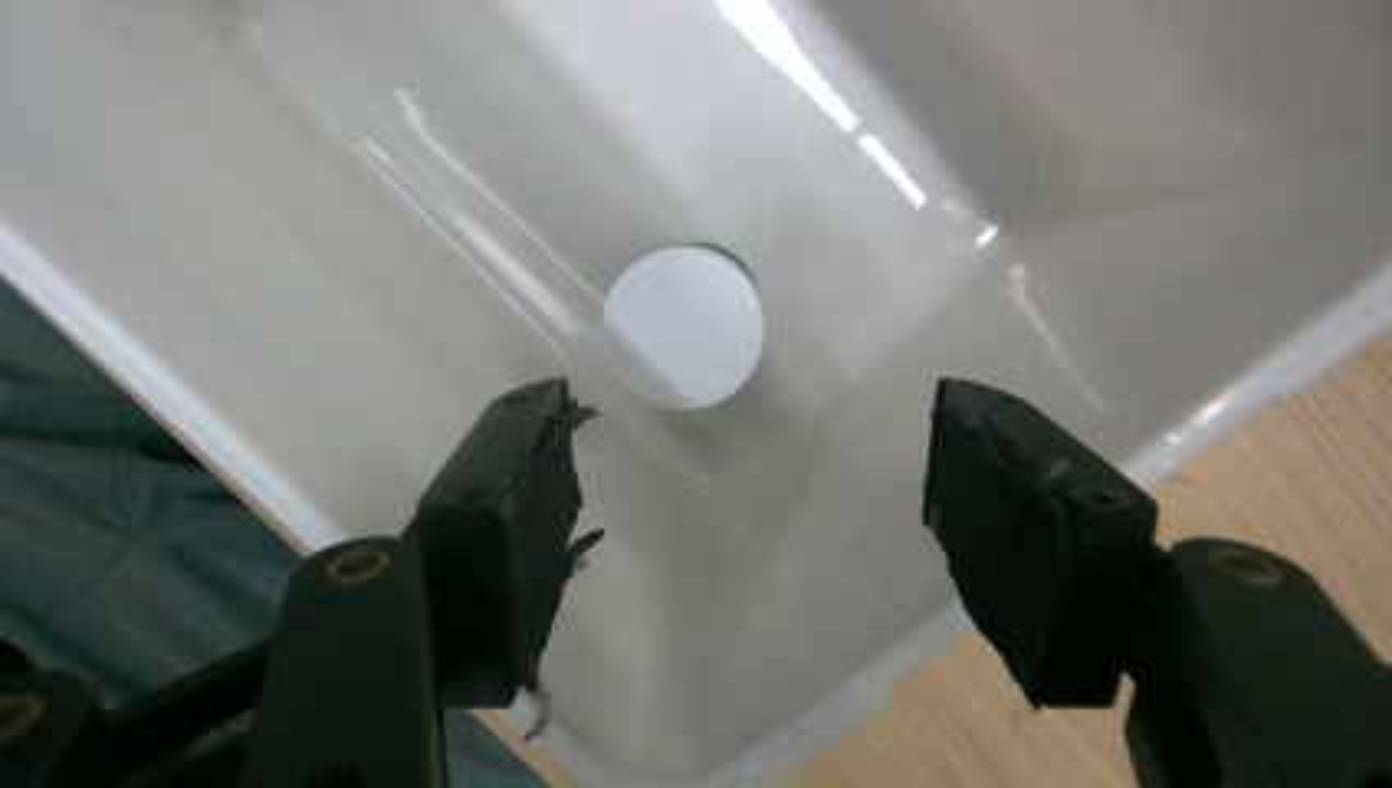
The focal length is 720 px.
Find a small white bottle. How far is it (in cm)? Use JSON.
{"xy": [687, 323], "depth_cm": 17.3}
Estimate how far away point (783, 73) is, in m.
0.210
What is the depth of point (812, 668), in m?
0.129
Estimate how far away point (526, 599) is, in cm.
7.7
